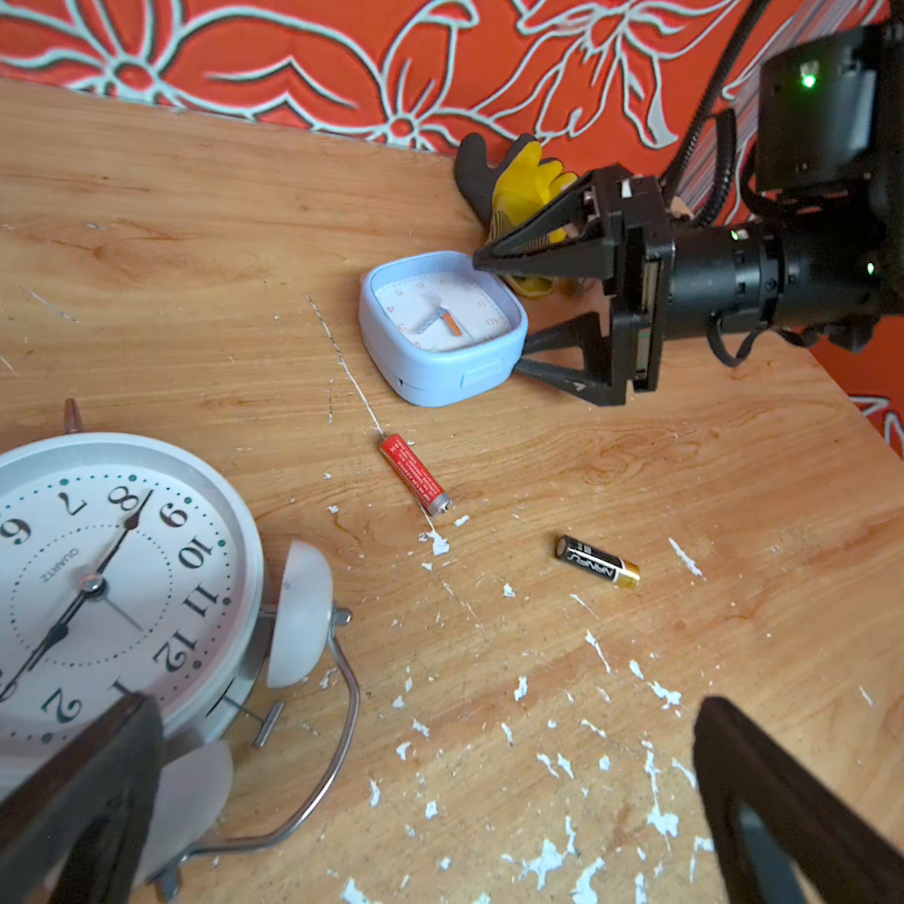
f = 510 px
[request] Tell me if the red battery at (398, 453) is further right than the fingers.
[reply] no
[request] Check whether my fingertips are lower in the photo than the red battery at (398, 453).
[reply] yes
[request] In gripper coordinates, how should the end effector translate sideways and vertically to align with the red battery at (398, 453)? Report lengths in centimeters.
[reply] left by 2; down by 4
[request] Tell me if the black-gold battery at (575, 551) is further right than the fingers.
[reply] yes
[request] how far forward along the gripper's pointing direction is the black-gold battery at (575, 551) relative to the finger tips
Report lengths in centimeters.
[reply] 17
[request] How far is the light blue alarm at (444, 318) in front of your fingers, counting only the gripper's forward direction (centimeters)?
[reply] 25
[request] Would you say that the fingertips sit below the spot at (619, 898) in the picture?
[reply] no
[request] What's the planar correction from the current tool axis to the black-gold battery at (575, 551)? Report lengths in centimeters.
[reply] right by 8; down by 9
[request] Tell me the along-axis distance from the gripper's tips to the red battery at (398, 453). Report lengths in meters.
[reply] 0.18
